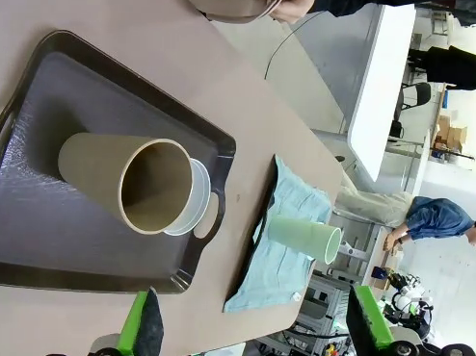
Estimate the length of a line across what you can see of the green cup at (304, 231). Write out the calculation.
True span: about 7.2 cm
Edges: (299, 251), (308, 221)
Span in the image = sqrt((308 - 299)^2 + (251 - 221)^2) = 31 px
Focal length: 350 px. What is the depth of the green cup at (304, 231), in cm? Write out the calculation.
Distance from the camera = focal length * true span / span in the image = 350 * 7.2 / 31 = 81.3 cm
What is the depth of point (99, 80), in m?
0.380
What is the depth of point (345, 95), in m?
3.336
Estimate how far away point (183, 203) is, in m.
0.338
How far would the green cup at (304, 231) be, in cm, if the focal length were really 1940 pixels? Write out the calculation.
Distance from the camera = focal length * true span / span in the image = 1940 * 7.2 / 31 = 450.6 cm
